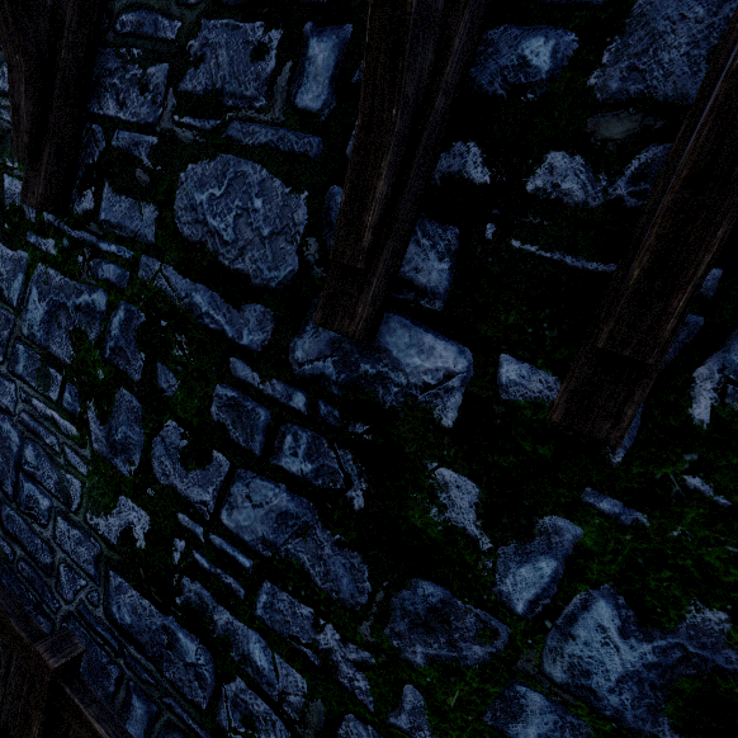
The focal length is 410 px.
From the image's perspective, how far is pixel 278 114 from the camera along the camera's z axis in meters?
1.81

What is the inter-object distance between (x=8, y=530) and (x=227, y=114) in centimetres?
323

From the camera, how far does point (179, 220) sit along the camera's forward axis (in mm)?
2084

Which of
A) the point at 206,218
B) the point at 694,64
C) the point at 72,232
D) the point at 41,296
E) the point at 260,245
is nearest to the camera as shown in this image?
the point at 694,64

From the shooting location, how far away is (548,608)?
134 centimetres

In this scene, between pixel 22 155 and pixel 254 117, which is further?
pixel 22 155

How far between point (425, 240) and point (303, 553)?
1.41m

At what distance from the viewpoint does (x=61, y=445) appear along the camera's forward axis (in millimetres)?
2590

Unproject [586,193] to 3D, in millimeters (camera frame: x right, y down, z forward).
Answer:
(681, -547, 1292)

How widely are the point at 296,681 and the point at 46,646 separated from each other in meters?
1.41

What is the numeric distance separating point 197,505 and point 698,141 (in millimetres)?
2312

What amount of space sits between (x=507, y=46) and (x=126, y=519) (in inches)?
112

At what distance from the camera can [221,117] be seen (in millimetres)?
1952

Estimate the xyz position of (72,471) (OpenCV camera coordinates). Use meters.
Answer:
(-1.87, 0.65, 2.54)

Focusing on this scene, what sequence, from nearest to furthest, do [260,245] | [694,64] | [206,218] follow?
1. [694,64]
2. [260,245]
3. [206,218]

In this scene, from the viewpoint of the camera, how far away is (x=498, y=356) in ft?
4.62

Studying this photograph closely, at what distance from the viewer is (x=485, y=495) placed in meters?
1.43

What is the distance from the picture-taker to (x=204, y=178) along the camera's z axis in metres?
2.00

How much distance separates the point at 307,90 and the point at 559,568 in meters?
2.07

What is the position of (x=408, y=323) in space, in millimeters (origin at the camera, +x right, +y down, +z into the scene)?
(153, -169, 1552)

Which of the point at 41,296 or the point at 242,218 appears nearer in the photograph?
the point at 242,218

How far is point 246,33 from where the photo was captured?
1878 mm
